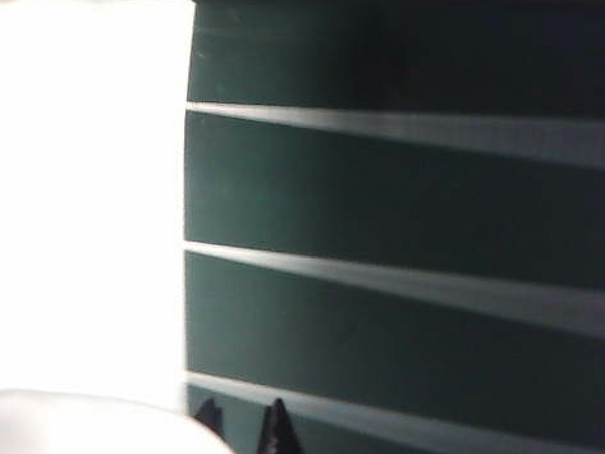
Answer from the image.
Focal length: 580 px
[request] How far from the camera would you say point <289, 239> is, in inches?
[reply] about 12.0 in
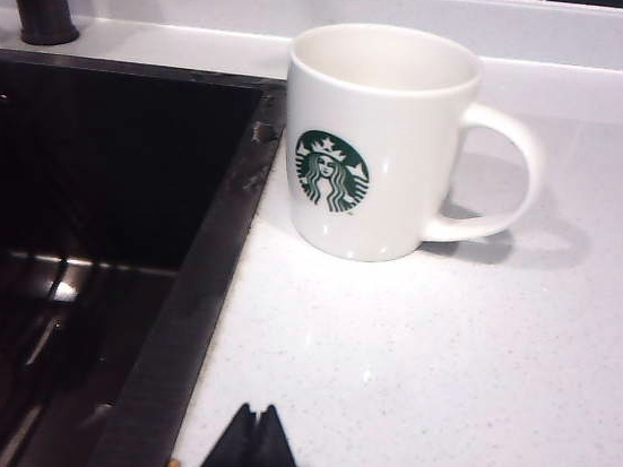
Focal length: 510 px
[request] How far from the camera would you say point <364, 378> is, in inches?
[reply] about 7.9 in
